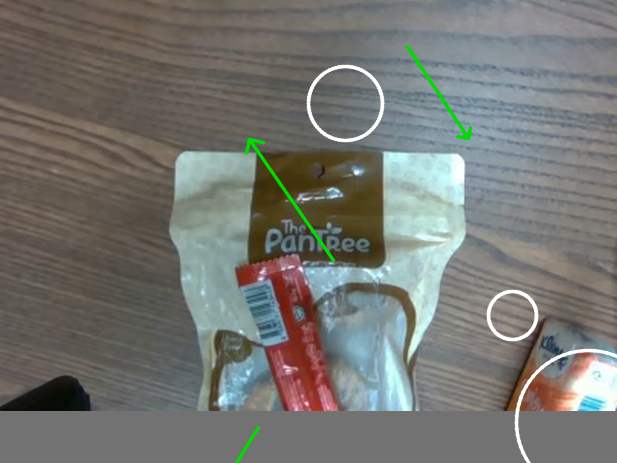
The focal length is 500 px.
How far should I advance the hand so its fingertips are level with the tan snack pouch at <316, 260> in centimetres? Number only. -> 14.8
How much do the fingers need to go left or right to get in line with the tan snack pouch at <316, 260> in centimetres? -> left by 1.3
